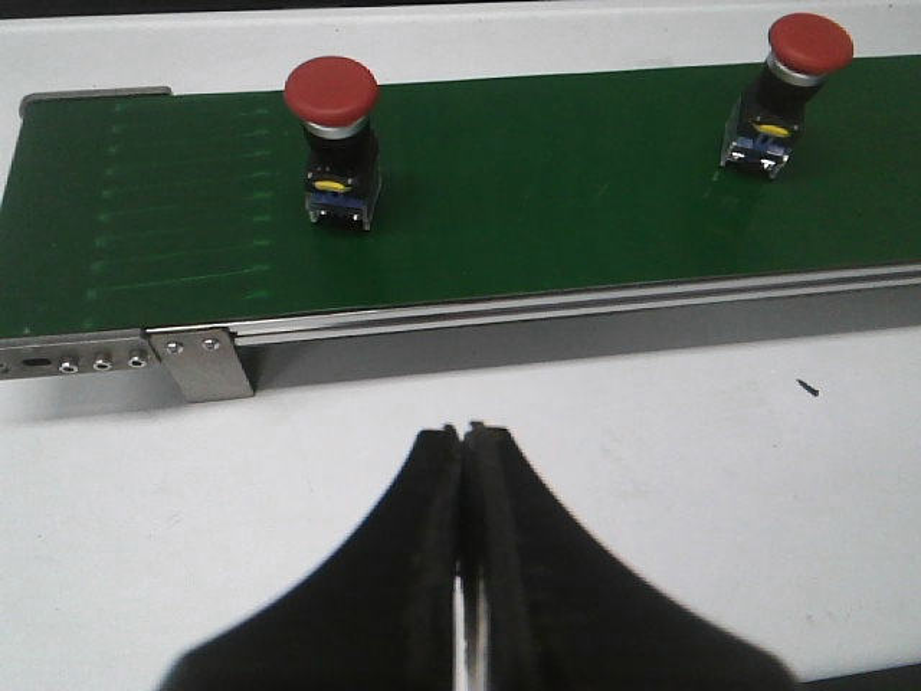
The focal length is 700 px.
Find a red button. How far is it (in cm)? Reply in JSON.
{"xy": [331, 92], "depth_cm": 28.4}
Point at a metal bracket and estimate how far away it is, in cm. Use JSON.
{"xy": [199, 359], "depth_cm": 33.0}
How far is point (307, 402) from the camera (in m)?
0.371
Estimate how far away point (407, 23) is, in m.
0.534
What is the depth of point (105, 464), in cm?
34.9
